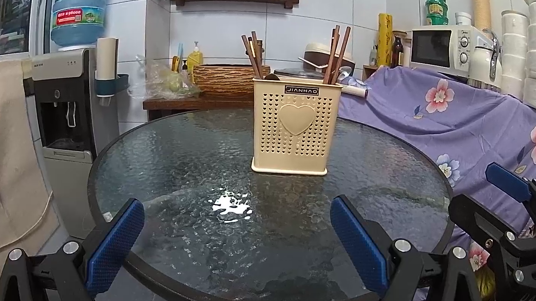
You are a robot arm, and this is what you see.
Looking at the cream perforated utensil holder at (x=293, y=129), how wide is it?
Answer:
~0.130m
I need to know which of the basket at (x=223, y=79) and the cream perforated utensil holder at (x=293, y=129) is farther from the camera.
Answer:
the basket
